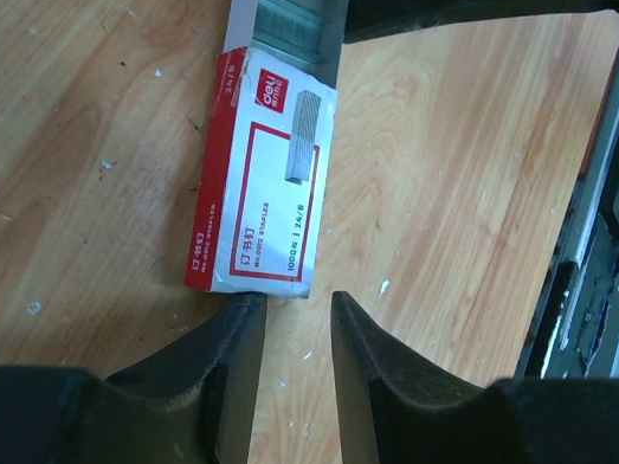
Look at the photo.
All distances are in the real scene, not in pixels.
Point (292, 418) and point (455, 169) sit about 0.136 m from each other.
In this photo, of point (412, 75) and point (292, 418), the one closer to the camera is point (292, 418).
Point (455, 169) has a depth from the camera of 0.224 m.
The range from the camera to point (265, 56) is 0.129 m.
